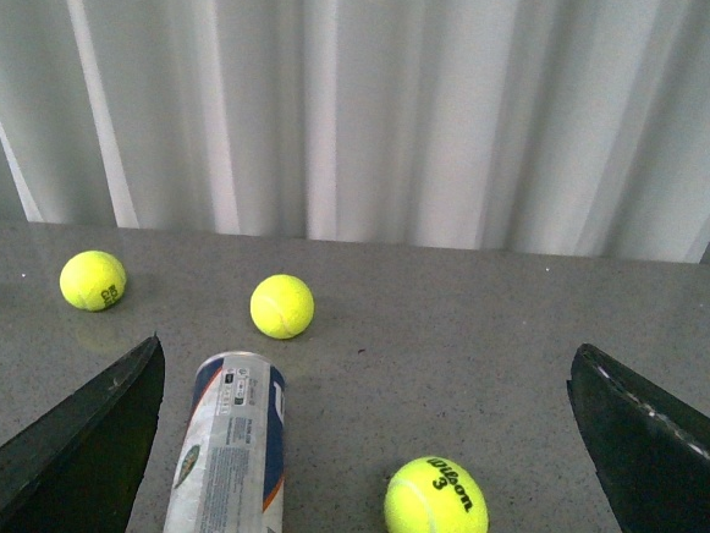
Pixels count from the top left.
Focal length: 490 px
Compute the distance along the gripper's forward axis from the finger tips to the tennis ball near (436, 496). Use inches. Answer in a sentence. The along-axis distance from the fingertips to the tennis ball near (436, 496) works out to 4.3 inches.
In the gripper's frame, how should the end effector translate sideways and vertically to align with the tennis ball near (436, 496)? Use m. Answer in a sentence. The in-plane displacement from the gripper axis to the tennis ball near (436, 496) amounts to 0.066 metres to the right and 0.221 metres down.
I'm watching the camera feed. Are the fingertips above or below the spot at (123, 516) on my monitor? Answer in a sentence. In the image, the fingertips are above the spot at (123, 516).
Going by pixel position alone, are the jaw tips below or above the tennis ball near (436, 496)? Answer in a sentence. In the picture, the jaw tips are above the tennis ball near (436, 496).
